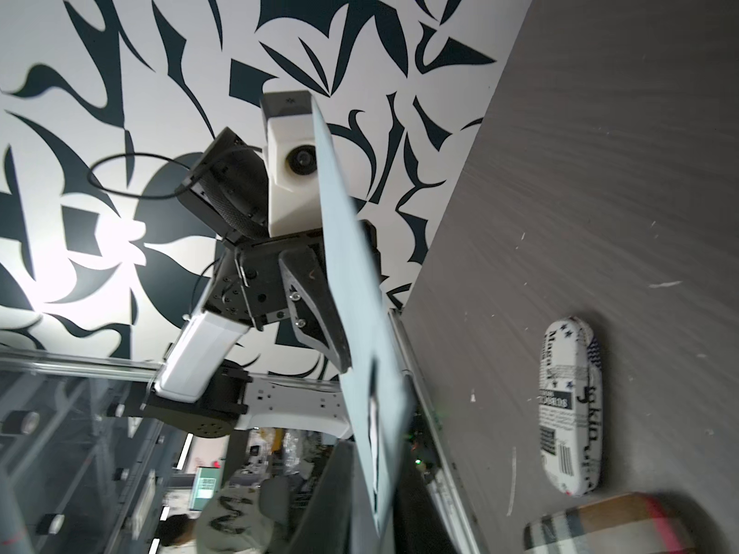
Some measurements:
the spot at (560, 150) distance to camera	40.5cm
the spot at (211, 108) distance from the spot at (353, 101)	25.8cm
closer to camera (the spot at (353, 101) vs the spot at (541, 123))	the spot at (541, 123)
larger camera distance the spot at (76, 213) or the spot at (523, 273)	the spot at (76, 213)
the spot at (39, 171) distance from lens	58.4cm
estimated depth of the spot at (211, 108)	57.6cm
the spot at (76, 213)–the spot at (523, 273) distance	81.8cm
